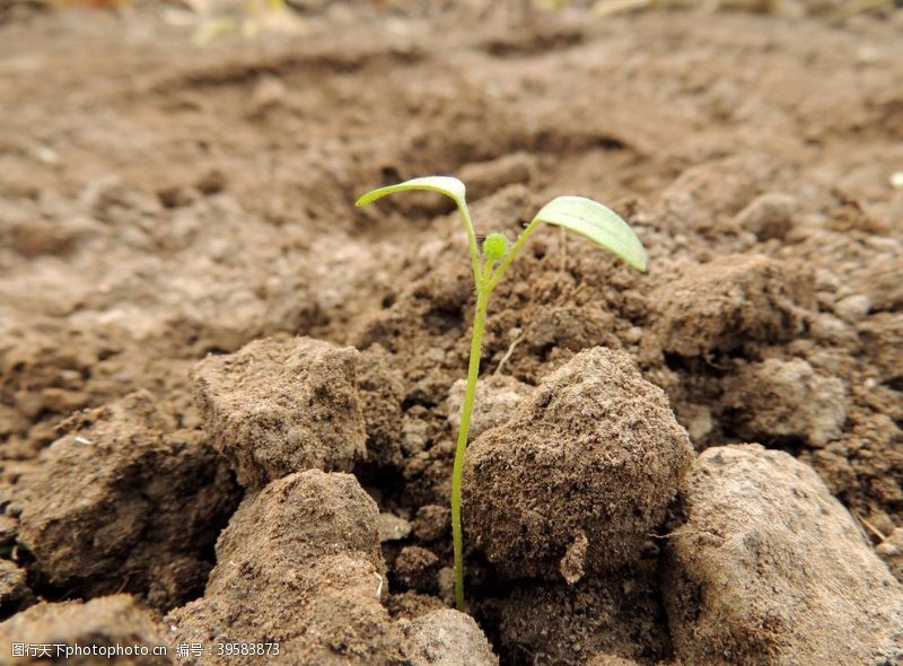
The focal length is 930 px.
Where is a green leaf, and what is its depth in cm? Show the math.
Pixel: (595, 226)
Opposite edges: (549, 202), (646, 256)
Apparent size = √((646 - 549)² + (256 - 202)²) = 111 px
Physical size ≈ 1.3 cm
Distance from the camera = focal length × physical size / apparent size = 930 × 1.3 / 111 = 10.9 cm
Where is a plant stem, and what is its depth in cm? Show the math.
Pixel: (463, 439)
Opposite edges: (458, 608), (481, 281)
Apparent size = √((481 - 458)² + (608 - 281)²) = 328 px
Physical size ≈ 4.2 cm
Distance from the camera = focal length × physical size / apparent size = 930 × 4.2 / 328 = 11.9 cm
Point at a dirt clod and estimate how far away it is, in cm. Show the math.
Pixel: (580, 454)
Opposite edges: (485, 551), (662, 393)
Apparent size = √((662 - 485)² + (551 - 393)²) = 237 px
Physical size ≈ 3.1 cm
Distance from the camera = focal length × physical size / apparent size = 930 × 3.1 / 237 = 12.2 cm
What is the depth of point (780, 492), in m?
0.125
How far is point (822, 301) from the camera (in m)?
0.161
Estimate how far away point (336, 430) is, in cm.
13.1
